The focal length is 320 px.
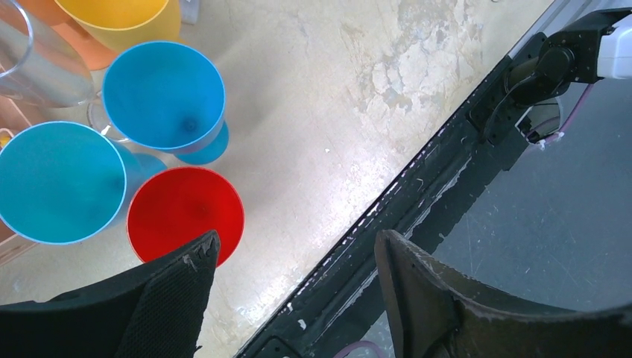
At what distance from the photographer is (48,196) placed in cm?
24.9

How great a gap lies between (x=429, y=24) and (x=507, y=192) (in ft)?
0.928

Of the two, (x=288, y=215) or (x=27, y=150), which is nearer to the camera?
(x=27, y=150)

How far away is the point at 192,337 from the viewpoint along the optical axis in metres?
0.115

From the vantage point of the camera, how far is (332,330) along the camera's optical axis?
0.425 metres

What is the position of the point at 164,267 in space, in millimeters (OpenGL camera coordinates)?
(-48, -26, -97)

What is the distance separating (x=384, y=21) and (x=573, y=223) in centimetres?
44.4

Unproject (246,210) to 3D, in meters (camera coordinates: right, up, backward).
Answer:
(-0.095, -0.036, -0.410)

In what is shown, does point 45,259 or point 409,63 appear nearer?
point 45,259

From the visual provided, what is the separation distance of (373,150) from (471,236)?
199 mm

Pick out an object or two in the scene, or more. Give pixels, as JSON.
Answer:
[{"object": "red glass", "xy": [185, 216]}]

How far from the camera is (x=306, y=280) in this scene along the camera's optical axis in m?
0.428

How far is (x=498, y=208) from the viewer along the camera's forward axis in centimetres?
48.8

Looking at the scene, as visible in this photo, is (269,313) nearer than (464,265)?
Yes

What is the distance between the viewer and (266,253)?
1.361 ft

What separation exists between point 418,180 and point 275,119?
22.0 centimetres

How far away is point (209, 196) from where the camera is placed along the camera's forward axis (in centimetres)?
31.4

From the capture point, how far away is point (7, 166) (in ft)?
0.712
